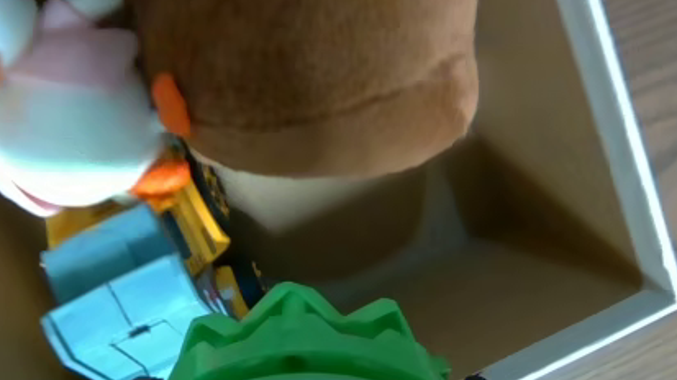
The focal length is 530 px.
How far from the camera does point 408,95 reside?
0.460 ft

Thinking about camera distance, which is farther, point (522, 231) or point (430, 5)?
point (522, 231)

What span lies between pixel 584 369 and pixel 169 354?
214mm

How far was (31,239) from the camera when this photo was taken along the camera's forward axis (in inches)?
7.65

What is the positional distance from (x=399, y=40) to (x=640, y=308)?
3.83 inches

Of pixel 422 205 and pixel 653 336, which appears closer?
pixel 422 205

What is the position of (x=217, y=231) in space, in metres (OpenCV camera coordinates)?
(-0.041, 0.014, 0.175)

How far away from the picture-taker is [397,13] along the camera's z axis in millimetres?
130

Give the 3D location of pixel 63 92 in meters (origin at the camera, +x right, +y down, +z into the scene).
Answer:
(-0.068, -0.024, 0.127)

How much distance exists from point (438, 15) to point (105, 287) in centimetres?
11.5

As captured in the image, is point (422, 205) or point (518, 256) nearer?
point (518, 256)

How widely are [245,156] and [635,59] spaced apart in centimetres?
19.3

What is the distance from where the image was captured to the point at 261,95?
132 mm

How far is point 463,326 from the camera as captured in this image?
7.07 inches

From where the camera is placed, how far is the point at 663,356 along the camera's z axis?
0.907 ft

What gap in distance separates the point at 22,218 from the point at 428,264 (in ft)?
0.556

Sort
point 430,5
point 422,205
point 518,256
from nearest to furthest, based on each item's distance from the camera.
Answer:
point 430,5 < point 518,256 < point 422,205

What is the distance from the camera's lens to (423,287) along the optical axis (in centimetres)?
22.2

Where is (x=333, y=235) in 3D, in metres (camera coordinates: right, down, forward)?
(-0.003, 0.020, 0.233)

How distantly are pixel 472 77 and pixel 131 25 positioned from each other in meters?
0.092

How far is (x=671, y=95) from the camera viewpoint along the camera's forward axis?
0.822ft

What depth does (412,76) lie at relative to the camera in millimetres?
138

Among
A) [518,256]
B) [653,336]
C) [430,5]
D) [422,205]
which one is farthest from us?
[653,336]
